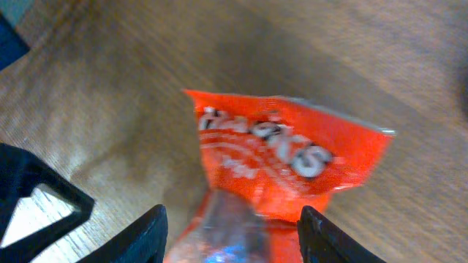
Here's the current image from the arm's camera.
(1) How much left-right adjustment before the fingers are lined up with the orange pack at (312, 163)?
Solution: 4.6 centimeters right
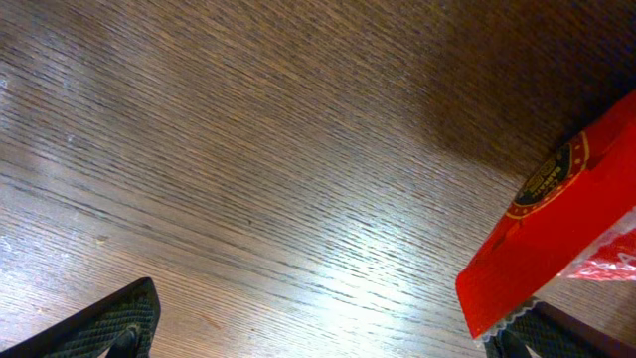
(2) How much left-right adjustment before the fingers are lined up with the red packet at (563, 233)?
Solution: 5.5 centimeters right
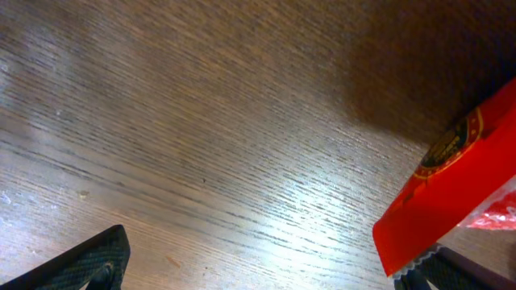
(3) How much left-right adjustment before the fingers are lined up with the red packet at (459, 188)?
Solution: 5.8 centimeters right
